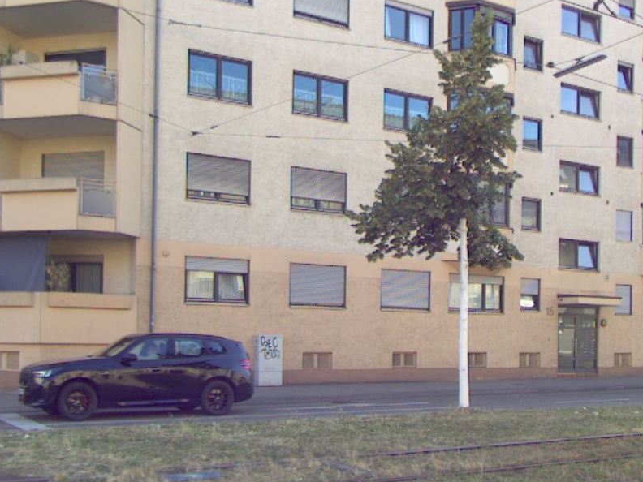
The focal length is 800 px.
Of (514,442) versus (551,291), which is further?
(551,291)

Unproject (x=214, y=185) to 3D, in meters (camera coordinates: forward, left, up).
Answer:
(22.91, 3.03, 1.47)

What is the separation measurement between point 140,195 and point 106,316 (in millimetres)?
3250

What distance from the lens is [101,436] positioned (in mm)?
9843

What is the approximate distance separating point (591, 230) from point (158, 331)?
17.2 m

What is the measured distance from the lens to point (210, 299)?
22.5 meters

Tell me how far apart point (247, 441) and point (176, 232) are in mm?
13215

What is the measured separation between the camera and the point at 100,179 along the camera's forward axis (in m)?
20.4

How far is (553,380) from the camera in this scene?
25.2 metres

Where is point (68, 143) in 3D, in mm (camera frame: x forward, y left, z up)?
(22687, 7060, 2584)

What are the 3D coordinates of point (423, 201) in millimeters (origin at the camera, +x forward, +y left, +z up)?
(13331, -1674, 610)

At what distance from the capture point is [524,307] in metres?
28.4

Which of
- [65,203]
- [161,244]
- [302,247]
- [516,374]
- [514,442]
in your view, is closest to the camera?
[514,442]

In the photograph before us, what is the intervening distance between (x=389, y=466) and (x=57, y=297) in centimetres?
1425

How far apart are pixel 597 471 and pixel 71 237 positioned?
57.7 ft

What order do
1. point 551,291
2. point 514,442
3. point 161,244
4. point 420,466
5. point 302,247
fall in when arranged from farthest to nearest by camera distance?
point 551,291 > point 302,247 > point 161,244 > point 514,442 > point 420,466

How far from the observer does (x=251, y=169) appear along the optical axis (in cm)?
2345

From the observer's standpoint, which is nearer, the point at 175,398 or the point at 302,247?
the point at 175,398

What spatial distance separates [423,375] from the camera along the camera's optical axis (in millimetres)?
25893

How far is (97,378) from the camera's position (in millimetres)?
15342

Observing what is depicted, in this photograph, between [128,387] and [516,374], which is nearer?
[128,387]

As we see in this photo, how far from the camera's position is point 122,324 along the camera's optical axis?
21.1 meters

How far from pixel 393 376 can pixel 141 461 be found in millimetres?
17686
